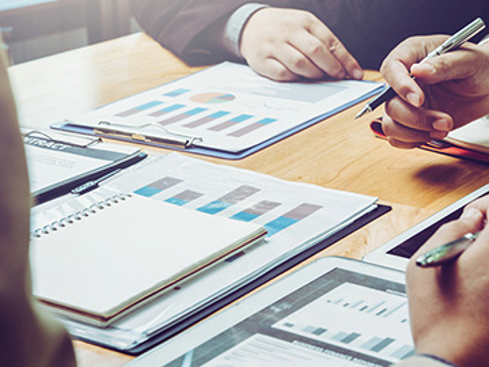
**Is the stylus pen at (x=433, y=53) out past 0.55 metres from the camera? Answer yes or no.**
yes

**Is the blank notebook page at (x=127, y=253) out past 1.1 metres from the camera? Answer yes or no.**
no

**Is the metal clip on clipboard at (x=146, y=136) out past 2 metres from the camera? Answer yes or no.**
no

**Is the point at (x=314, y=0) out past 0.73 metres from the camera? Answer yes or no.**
yes

